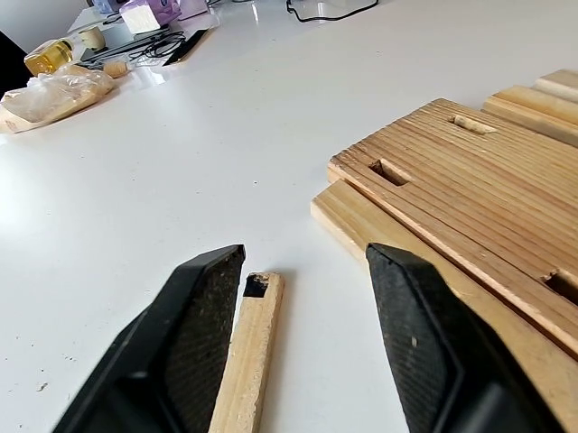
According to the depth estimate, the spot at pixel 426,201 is eighteen centimetres from the camera.
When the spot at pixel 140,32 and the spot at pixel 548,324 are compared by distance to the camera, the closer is the spot at pixel 548,324.
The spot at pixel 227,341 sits eight centimetres from the camera.
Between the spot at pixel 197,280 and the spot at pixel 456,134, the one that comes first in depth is the spot at pixel 197,280.
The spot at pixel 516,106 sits twenty-four centimetres from the camera.
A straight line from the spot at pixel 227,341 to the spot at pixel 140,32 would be ninety-seven centimetres long.
